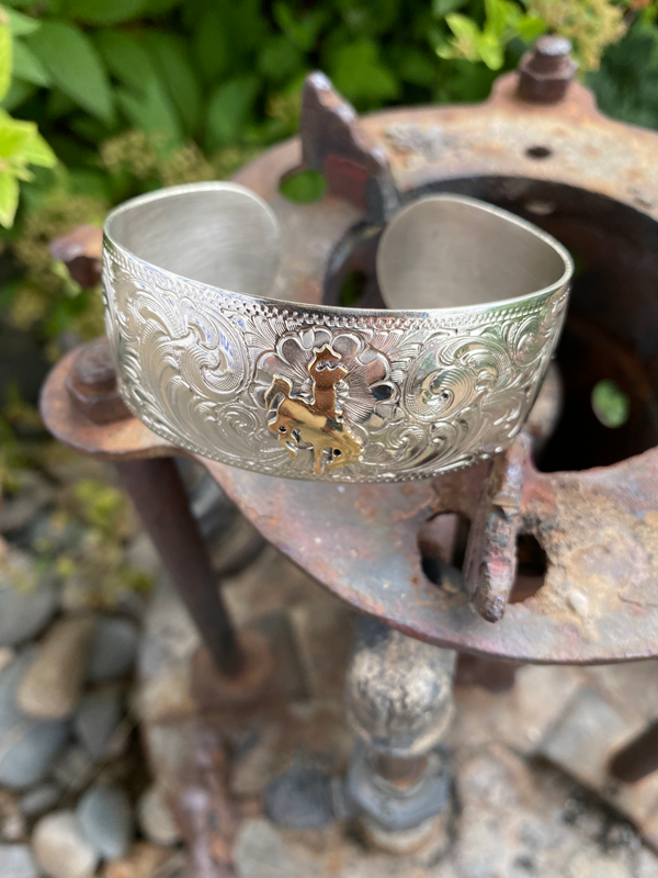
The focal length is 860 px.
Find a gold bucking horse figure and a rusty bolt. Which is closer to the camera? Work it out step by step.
Gold bucking horse figure: pixel (314, 414), depth: about 12.1 cm
Rusty bolt: pixel (95, 384), depth: about 14.8 cm
Depths: 12.1 < 14.8
Closer to the camera: gold bucking horse figure
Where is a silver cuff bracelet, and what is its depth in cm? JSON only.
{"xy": [330, 353], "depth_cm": 11.7}
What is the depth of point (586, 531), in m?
0.132
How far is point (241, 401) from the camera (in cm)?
12.4
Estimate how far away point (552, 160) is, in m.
0.173
